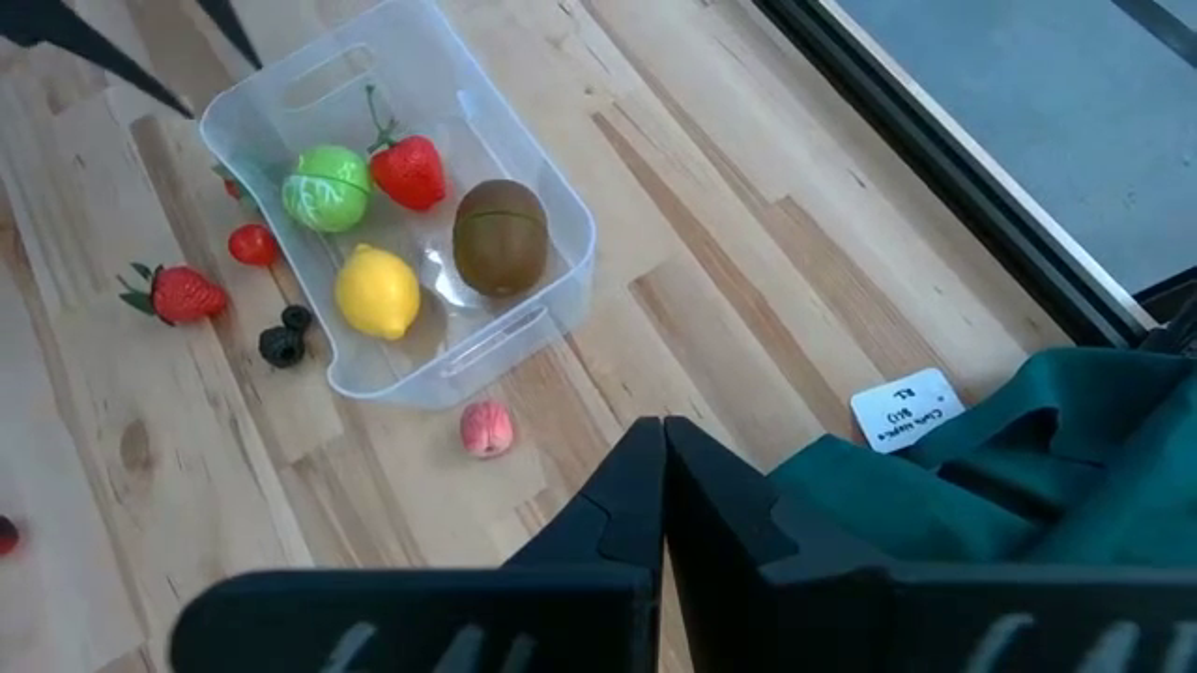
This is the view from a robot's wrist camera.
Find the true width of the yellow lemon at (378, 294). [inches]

Approximately 1.9 in.

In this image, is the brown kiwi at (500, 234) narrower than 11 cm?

Yep.

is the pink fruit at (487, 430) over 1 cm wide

Yep.

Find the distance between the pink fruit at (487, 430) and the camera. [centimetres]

The depth is 32.7 cm.

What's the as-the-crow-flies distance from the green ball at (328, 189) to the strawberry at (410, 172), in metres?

Approximately 0.048 m.

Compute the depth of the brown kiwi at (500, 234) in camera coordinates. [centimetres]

The camera is 33.2 cm from the brown kiwi at (500, 234).

